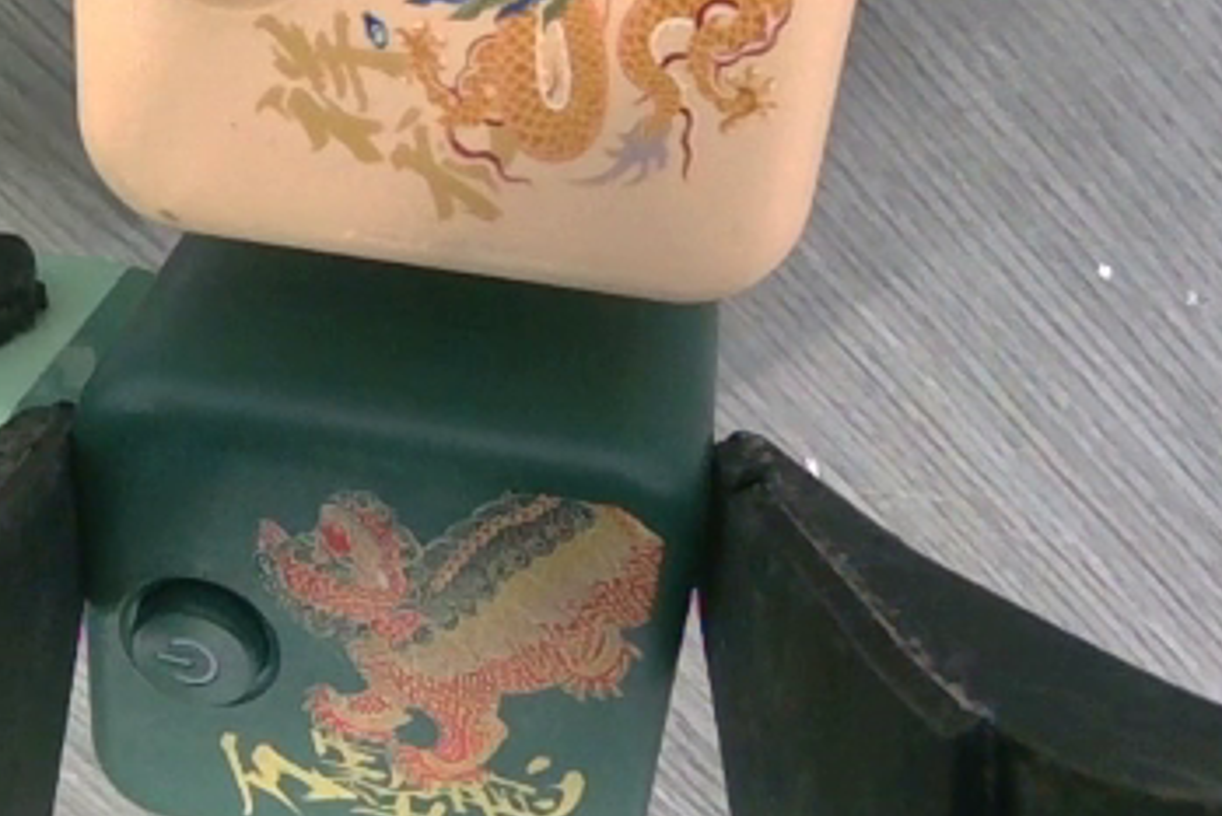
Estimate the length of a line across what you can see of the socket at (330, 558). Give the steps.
Actual span ~ 5.4 cm
Opposite edges: (82, 524), (685, 609)
Span in pixels = sqrt((685 - 82)**2 + (609 - 524)**2) = 609 px
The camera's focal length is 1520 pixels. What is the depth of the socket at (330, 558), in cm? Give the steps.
Depth = focal length * actual span / span in pixels = 1520 * 5.4 / 609 = 13.5 cm
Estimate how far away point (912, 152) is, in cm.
19.4
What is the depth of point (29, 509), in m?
0.125
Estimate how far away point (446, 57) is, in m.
0.108
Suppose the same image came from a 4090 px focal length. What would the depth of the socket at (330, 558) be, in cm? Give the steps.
Depth = focal length * actual span / span in pixels = 4090 * 5.4 / 609 = 36.3 cm
